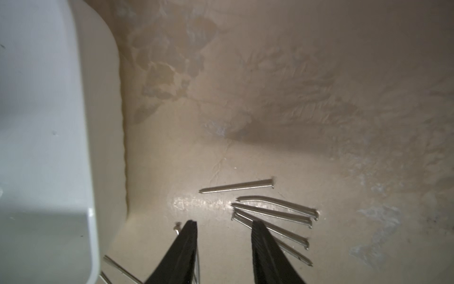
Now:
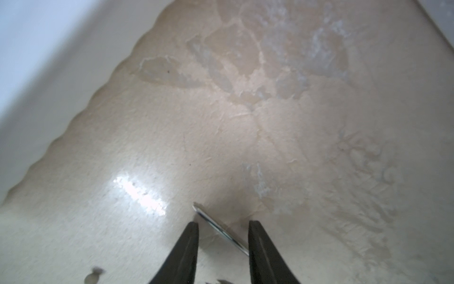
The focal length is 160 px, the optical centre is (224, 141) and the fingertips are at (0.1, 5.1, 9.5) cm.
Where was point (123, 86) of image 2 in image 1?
[133, 132]
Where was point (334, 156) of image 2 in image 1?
[249, 78]
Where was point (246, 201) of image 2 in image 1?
[218, 143]
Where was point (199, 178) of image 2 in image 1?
[188, 148]
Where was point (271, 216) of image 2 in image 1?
[239, 142]
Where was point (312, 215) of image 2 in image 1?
[264, 123]
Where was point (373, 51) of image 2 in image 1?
[223, 2]
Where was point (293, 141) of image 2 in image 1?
[218, 92]
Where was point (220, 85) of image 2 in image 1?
[165, 97]
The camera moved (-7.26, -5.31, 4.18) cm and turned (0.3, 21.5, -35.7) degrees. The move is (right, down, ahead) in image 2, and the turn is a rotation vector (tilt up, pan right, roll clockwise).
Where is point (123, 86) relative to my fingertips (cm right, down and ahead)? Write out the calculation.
In image 1: (133, 132)
Lens distortion: small
Without the rotation = (133, 132) rotated by (-0.3, -21.5, 35.7) degrees = (66, 38)
Disparity in x = 66 − 123 = -57 px
Pixels from centre = 66 − 224 = -158 px
Depth = (focal length × move right − pixels from centre × move ahead) ÷ disparity = (160 × (-7.26) − (-158) × 4.18) ÷ (-57) = (-1161.6 − (-660.44)) ÷ (-57) = -501.16 ÷ (-57) = 8.8 cm
Right of the camera ≈ -5.6 cm
Down from the camera ≈ -2.8 cm
From the fingertips = (right, down, depth) − fingertips = (-5.6, -2.8, 8.8) − (0.1, 5.1, 9.5) = (-5.7, -7.9, -0.7) cm
Between the fingers? no
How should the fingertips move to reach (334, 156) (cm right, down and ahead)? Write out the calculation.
In image 1: (249, 78)
Lens distortion: small
Without the rotation = (249, 78) rotated by (-0.3, -21.5, 35.7) degrees = (223, 89)
Disparity in x = 223 − 334 = -111 px
Pixels from centre = 223 − 224 = -1 px
Depth = (focal length × move right − pixels from centre × move ahead) ÷ disparity = (160 × (-7.26) − (-1) × 4.18) ÷ (-111) = (-1161.6 − (-4.18)) ÷ (-111) = -1157.42 ÷ (-111) = 10.4 cm
Right of the camera = (x − centre x) × depth ÷ focal length = (334 − 224) × 10.4 ÷ 160 = 7.2 cm
Down from the camera = (y − centre y) × depth ÷ focal length = (156 − 141) × 10.4 ÷ 160 = 1.0 cm
From the fingertips = (right, down, depth) − fingertips = (7.2, 1.0, 10.4) − (0.1, 5.1, 9.5) = (7.1, -4.1, 0.9) cm
Between the fingers? no
